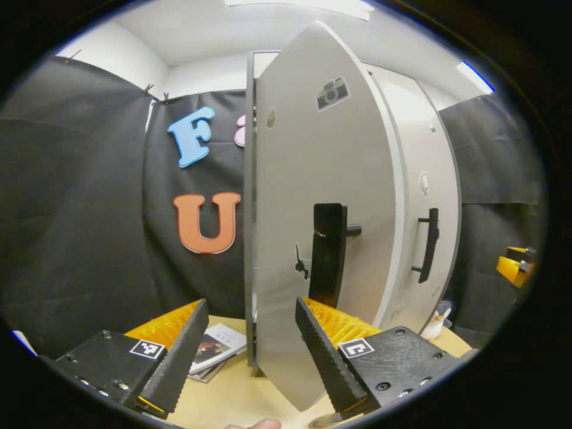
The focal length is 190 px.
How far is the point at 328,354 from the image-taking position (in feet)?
0.211

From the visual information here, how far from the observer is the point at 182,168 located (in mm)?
822

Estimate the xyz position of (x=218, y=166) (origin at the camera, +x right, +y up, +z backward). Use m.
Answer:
(-0.319, 0.266, -0.850)

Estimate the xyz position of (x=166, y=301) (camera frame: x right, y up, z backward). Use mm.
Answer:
(-681, -588, -849)

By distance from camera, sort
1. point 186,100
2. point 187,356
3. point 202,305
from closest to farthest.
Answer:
point 187,356, point 202,305, point 186,100

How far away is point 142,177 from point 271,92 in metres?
0.865

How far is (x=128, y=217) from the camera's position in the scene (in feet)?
2.102

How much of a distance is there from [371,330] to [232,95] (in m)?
1.157

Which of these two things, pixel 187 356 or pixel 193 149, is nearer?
pixel 187 356

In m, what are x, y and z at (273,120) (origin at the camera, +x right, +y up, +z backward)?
(-0.016, 0.188, -0.298)

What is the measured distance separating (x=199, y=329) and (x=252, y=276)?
0.265 meters

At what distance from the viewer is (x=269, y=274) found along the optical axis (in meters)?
0.323

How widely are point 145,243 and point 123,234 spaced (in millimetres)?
216

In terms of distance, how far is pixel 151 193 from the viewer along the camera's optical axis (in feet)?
2.594

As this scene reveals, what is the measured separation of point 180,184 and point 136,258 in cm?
47.6

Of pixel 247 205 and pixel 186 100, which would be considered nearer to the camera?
pixel 247 205

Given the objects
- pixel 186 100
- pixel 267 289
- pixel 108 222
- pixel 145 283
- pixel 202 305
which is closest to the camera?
pixel 202 305

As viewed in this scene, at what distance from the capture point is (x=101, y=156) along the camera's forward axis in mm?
464

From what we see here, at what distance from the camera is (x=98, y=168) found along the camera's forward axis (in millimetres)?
455

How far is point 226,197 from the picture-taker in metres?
0.866

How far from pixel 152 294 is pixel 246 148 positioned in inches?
37.34

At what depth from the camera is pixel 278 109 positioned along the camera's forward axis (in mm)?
282

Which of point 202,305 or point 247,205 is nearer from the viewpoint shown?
point 202,305
